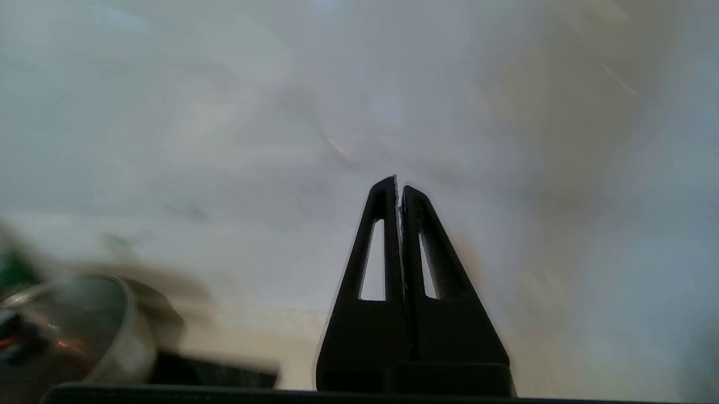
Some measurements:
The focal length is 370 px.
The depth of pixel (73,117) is 42.7 cm.
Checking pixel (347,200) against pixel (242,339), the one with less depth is pixel (347,200).
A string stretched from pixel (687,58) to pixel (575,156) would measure 9.7 cm.
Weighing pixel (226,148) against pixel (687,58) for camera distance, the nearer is pixel (687,58).
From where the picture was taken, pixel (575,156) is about 31.6 cm away.
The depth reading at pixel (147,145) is 42.1 cm.
